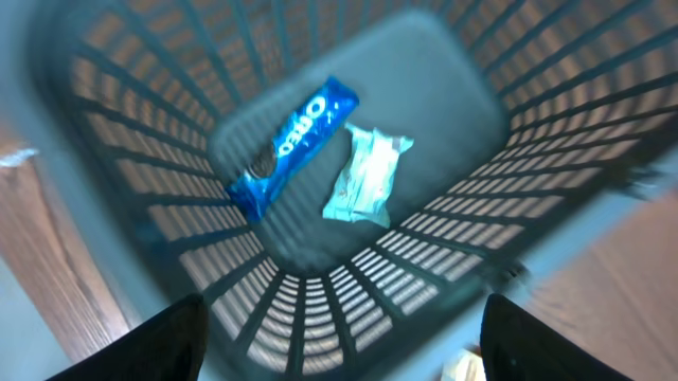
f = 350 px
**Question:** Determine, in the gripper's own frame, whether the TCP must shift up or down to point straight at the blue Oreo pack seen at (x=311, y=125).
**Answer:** Down

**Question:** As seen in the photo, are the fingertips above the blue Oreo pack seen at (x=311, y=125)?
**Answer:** No

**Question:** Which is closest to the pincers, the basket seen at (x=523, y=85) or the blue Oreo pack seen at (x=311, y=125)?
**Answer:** The blue Oreo pack

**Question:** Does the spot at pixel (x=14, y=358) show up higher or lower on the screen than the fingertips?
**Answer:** Lower

